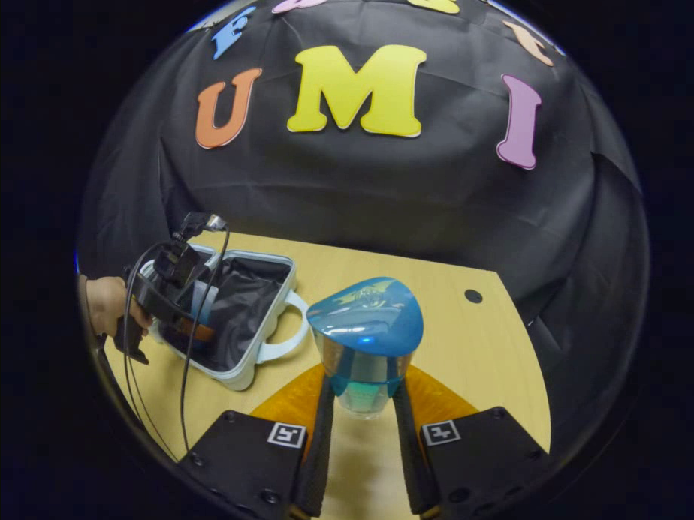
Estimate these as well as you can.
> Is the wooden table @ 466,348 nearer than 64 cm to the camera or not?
Yes.
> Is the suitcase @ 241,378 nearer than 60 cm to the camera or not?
Yes.
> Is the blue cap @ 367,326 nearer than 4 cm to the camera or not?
No.
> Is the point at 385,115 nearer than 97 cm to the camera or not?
Yes.
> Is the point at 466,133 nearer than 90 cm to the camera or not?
Yes.
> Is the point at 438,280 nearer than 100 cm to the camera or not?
Yes.
